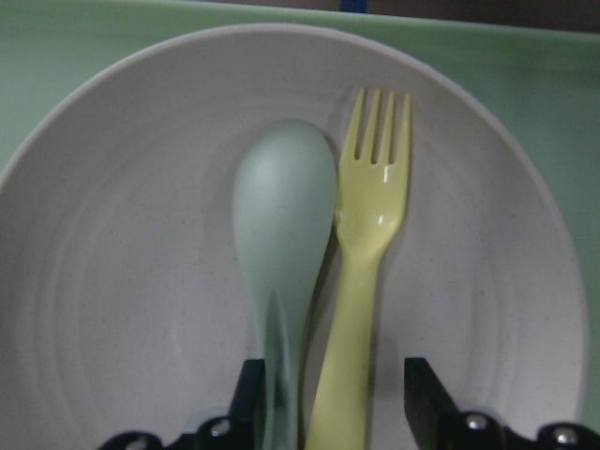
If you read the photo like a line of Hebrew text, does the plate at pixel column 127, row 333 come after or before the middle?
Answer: after
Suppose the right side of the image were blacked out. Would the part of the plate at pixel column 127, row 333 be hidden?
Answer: no
